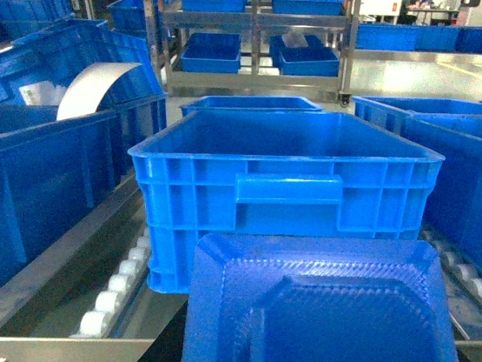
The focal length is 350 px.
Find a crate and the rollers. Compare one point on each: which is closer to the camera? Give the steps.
Crate: at (286, 185), depth ~ 32.9 cm
Rollers: at (113, 290), depth ~ 42.4 cm
Compare the depths: 32.9 < 42.4
Closer to the camera: crate
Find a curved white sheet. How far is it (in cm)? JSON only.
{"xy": [95, 86], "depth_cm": 64.3}
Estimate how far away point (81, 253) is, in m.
0.466
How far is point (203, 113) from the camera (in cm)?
71.6
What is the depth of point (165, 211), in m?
0.357
